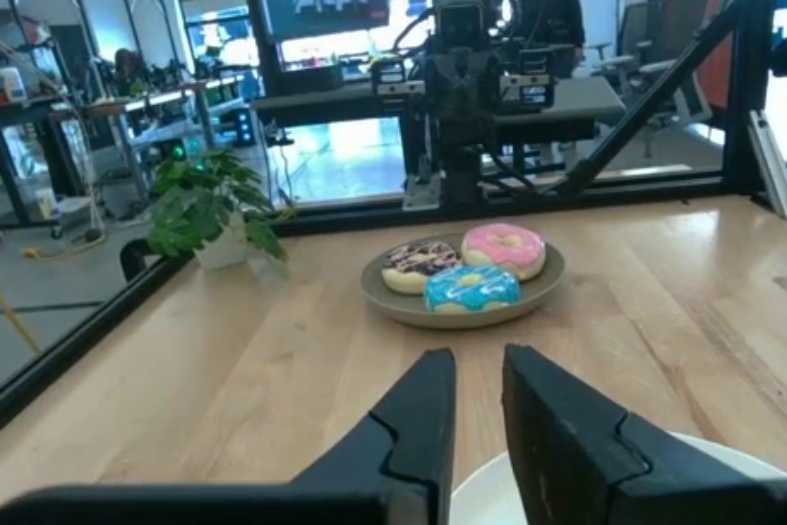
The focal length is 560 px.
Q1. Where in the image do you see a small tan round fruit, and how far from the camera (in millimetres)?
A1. I can't see the small tan round fruit here.

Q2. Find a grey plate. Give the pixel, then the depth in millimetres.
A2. (x=463, y=319), 442 mm

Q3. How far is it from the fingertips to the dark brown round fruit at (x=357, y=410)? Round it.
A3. I don't see the dark brown round fruit anywhere in the frame.

